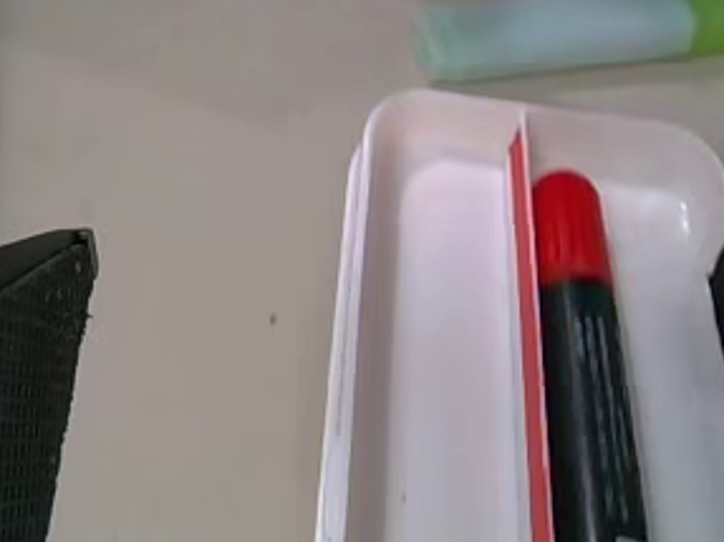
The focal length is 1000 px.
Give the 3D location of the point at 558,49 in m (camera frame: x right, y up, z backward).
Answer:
(0.055, 0.062, -0.272)

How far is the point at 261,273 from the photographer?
0.725 feet

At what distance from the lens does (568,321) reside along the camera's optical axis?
0.647ft

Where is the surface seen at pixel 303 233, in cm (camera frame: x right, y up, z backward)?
(-1.3, 0.9, -22.9)

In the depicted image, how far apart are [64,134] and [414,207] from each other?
0.276 ft

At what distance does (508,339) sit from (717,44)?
12.8 cm

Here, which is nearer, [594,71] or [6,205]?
[6,205]

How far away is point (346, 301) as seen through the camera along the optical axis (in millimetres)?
218

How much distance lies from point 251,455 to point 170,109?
0.09 m

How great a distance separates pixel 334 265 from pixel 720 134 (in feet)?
0.38

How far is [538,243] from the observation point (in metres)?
0.21

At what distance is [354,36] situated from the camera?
265 millimetres

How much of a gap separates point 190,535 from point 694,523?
0.10 meters

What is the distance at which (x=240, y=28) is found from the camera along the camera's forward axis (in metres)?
0.26

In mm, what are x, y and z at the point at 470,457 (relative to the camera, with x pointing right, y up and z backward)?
(22, -37, -202)

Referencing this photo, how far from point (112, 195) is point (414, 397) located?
0.267ft

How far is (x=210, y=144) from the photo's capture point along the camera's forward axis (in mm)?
238

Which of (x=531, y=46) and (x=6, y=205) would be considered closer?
(x=6, y=205)

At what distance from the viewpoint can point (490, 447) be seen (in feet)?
0.67

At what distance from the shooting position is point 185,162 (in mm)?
233
